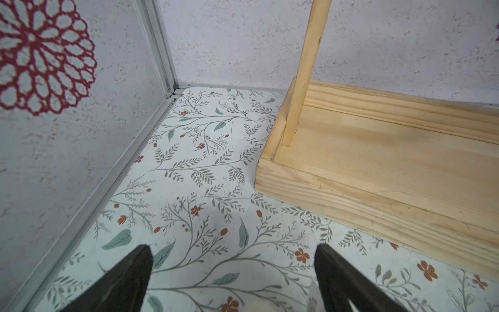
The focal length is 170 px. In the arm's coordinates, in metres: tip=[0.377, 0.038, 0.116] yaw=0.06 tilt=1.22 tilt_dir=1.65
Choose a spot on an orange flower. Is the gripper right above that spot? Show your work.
Orange flower: pixel (428, 270)
Spot straight below the gripper: (241, 287)
Error right in the image ≈ 0.194 m
Error up in the image ≈ 0.013 m
Image right, in the arm's axes = (cos(yaw), sin(yaw)) = (cos(0.06), sin(0.06)) = (0.998, 0.060)
Image up, in the arm's axes = (-sin(yaw), cos(yaw)) = (-0.060, 0.998)
Move = error right · image right + error up · image up = 0.194 · (0.998, 0.060) + 0.013 · (-0.060, 0.998) = (0.193, 0.025) m
New position = tip + move = (0.377, 0.038) + (0.193, 0.025) = (0.570, 0.063) m
Length of the move = √(0.193² + 0.025²) = 0.195 m
Lined up (within 0.02 m)? 0.195 ≥ 0.02, so no
